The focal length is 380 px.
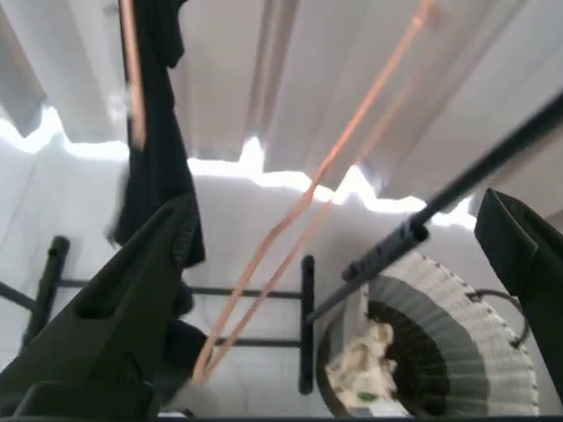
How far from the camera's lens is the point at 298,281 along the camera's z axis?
120.6cm

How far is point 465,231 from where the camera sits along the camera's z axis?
1420mm

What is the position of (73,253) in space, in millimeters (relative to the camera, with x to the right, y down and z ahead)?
(-586, 121, 1095)

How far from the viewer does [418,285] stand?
913 mm

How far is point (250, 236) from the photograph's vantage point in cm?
121.2

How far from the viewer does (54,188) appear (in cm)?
114.6

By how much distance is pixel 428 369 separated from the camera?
3.543 feet

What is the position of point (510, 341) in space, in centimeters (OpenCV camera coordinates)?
(50.0, 28.7, 78.4)

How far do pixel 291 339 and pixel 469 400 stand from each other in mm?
509

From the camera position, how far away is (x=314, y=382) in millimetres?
1100

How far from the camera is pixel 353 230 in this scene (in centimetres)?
128.9

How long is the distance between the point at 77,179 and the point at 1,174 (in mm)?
192

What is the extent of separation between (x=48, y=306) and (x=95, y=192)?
0.343 metres

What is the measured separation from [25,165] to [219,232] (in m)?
0.598

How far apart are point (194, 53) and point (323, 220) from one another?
0.721m

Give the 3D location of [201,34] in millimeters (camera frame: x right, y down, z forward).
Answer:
(-140, -307, 663)

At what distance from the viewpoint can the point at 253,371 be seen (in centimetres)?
108.6

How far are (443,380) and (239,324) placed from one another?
60.5 centimetres
